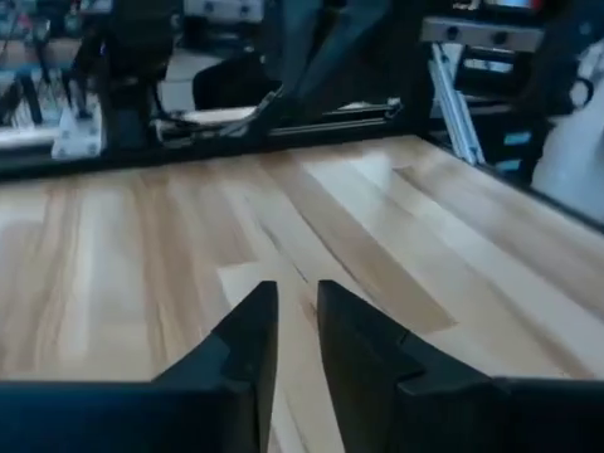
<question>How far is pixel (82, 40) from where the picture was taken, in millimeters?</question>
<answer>It's roughly 374 mm from the lens.</answer>
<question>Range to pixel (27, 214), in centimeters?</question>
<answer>Roughly 35 cm.</answer>
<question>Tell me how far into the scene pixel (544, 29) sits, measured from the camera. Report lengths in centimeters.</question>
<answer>I'd estimate 18 cm.</answer>
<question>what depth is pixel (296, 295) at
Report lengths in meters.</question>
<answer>I'd estimate 0.28 m.</answer>
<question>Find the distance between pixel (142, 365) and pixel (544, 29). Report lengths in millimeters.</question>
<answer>roughly 253 mm</answer>
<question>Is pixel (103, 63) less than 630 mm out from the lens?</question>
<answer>Yes.</answer>
